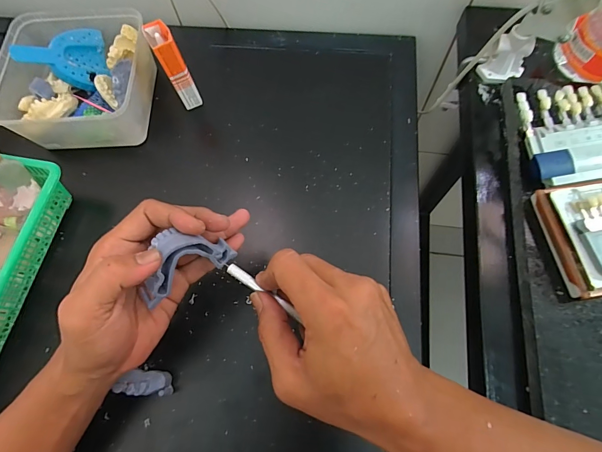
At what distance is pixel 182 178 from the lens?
0.421m

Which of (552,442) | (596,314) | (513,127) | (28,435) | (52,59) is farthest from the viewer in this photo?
(52,59)

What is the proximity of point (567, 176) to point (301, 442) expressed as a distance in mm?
346

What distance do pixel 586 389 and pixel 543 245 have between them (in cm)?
11.5

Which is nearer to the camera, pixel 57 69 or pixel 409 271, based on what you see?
pixel 409 271

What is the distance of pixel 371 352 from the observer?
20.4 cm

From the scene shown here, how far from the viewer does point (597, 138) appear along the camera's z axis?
313mm

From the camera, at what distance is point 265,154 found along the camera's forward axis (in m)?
0.421

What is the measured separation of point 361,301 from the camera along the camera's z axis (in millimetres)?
207

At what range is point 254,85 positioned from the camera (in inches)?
17.98

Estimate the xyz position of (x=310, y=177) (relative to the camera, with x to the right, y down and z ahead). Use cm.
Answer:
(1.2, -5.9, 40.8)

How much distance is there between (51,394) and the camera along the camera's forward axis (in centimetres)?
24.8

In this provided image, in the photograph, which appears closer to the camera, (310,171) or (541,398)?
(541,398)

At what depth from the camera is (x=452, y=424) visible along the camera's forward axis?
207 mm

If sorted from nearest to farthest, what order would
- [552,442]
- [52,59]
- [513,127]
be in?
[552,442] → [513,127] → [52,59]

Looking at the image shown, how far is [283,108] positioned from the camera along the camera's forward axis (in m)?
0.442

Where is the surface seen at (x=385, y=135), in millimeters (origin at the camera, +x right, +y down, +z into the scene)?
(105, -111, 421)

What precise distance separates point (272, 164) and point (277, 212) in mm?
65

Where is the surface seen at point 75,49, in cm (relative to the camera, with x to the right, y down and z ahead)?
(-27.7, -21.6, 41.7)

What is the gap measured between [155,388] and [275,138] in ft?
0.992

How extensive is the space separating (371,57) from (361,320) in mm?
397

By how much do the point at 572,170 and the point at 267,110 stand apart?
335 millimetres

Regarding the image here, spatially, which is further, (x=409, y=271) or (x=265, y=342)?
(x=409, y=271)
